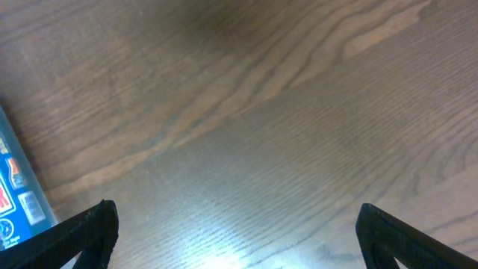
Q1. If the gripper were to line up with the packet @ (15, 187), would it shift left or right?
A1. That's left.

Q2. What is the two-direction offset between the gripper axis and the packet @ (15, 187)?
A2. Move the gripper 233 millimetres left and 86 millimetres down.

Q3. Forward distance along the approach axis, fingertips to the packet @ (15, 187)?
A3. 132 millimetres ahead.

